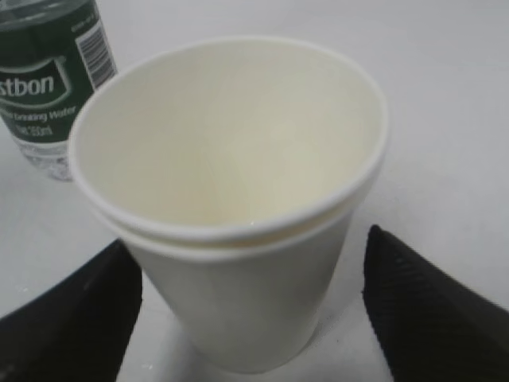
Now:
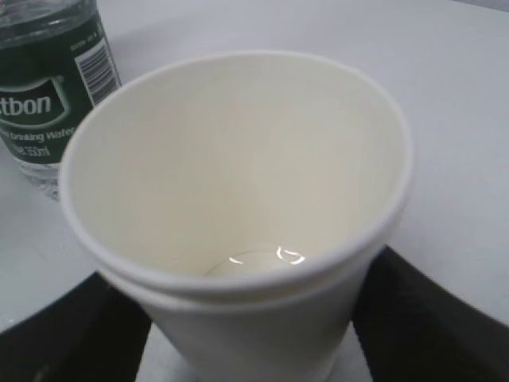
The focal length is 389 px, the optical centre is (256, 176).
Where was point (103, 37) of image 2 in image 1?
[99, 19]
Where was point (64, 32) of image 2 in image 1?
[64, 13]
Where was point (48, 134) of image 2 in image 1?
[51, 114]
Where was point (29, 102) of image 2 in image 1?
[34, 82]
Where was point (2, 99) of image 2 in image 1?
[7, 80]
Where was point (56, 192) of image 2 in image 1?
[59, 171]
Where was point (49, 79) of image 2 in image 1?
[52, 59]
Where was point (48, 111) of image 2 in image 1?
[51, 90]
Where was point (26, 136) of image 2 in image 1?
[30, 116]
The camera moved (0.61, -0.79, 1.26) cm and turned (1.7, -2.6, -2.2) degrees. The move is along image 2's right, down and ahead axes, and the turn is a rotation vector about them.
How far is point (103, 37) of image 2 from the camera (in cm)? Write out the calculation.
Match in image 1: (99, 19)
Lens distortion: small
With the camera's turn undone = (99, 19) rotated by (-1.7, 2.6, 2.2) degrees = (127, 29)
Parallax in x = 127 - 103 = 24 px
Pixels from centre = 127 - 256 = -129 px
Depth = (focal length · move right - pixels from centre · move ahead) / parallax = (389 · 0.61 - (-129) · 1.26) / 24 = (237.29 - (-162.54)) / 24 = 399.83 / 24 = 16.7 cm
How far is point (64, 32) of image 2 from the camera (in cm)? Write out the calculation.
Match in image 1: (64, 13)
Lens distortion: small
With the camera's turn undone = (64, 13) rotated by (-1.7, 2.6, 2.2) degrees = (94, 23)
Parallax in x = 94 - 64 = 30 px
Pixels from centre = 94 - 256 = -162 px
Depth = (focal length · move right - pixels from centre · move ahead) / parallax = (389 · 0.61 - (-162) · 1.26) / 30 = (237.29 - (-204.12)) / 30 = 441.41 / 30 = 14.7 cm
